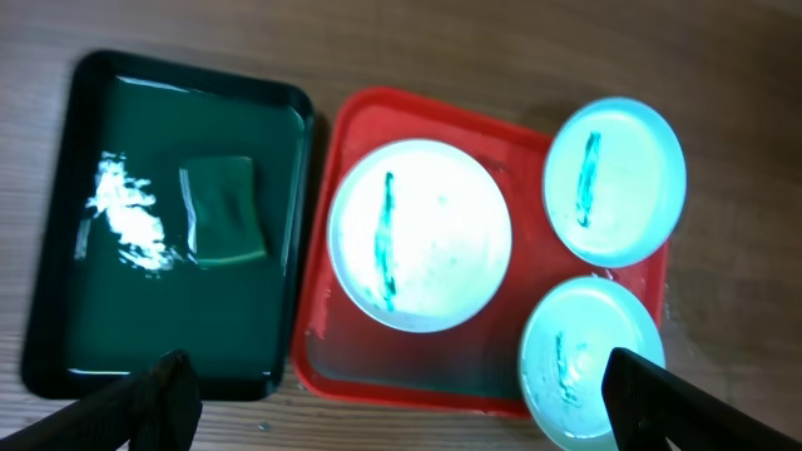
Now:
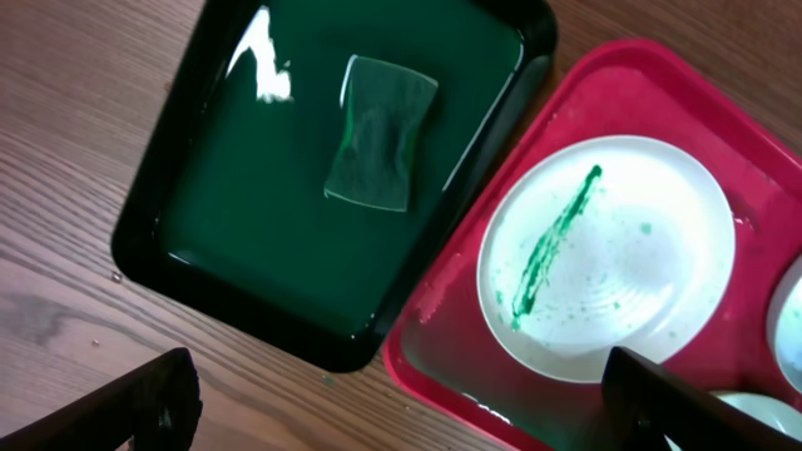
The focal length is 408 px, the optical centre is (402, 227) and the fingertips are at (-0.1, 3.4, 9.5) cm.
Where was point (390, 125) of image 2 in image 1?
[227, 197]
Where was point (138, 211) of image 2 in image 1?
[42, 339]
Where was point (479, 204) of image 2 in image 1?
[316, 228]
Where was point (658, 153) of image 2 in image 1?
[422, 148]
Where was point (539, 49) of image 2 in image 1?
[305, 113]
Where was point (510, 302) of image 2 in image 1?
[377, 291]
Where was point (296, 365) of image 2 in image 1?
[228, 425]
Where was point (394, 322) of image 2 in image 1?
[292, 344]
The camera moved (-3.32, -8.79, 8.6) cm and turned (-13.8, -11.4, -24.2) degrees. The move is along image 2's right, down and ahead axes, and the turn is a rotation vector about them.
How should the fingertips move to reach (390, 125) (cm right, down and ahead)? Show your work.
In image 1: (227, 197)
Lens distortion: small
Corrected for the turn = (227, 197) rotated by (13.8, 11.4, 24.2) degrees = (354, 47)
Disparity in y = 47 − 125 = -78 px
Pixels from centre = 47 − 227 = -180 px
Depth = (focal length × move down − pixels from centre × move ahead) ÷ disparity = (408 × (-8.79) − (-180) × 8.6) ÷ (-78) = (-3586.32 − (-1548)) ÷ (-78) = -2038.32 ÷ (-78) = 26.1 cm
Right of the camera = (x − centre x) × depth ÷ focal length = (390 − 402) × 26.1 ÷ 408 = -0.8 cm
Down from the camera = (y − centre y) × depth ÷ focal length = (125 − 227) × 26.1 ÷ 408 = -6.5 cm
Offset = (right, down, depth) − fingertips = (-0.8, -6.5, 26.1) − (-0.1, 3.4, 9.5) = (-0.7, -9.9, 16.6) cm
Would closing now pinch that exact spot? no
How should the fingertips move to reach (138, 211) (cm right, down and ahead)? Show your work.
In image 1: (42, 339)
Lens distortion: small
Corrected for the turn = (42, 339) rotated by (13.8, 11.4, 24.2) degrees = (170, 113)
Disparity in y = 113 − 211 = -98 px
Pixels from centre = 113 − 227 = -114 px
Depth = (focal length × move down − pixels from centre × move ahead) ÷ disparity = (408 × (-8.79) − (-114) × 8.6) ÷ (-98) = (-3586.32 − (-980.4)) ÷ (-98) = -2605.92 ÷ (-98) = 26.6 cm
Right of the camera ≈ -17.4 cm
Down from the camera ≈ -1.1 cm
Offset = (right, down, depth) − fingertips = (-17.4, -1.1, 26.6) − (-0.1, 3.4, 9.5) = (-17.3, -4.5, 17.1) cm
Would closing now pinch that exact spot? no
